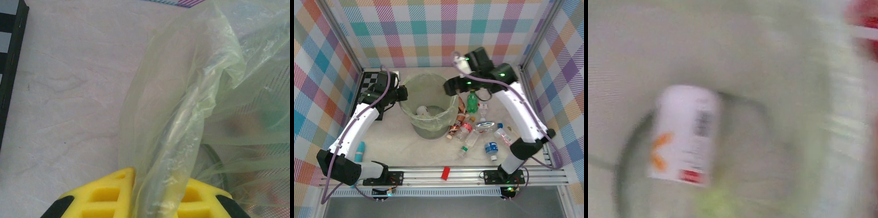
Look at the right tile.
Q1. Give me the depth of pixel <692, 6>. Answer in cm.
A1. 33.5

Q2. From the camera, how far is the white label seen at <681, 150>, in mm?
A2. 403

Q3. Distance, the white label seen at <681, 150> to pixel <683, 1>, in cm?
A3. 14.8

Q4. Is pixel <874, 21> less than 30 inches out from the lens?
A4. Yes

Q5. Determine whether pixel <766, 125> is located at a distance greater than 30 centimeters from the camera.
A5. Yes

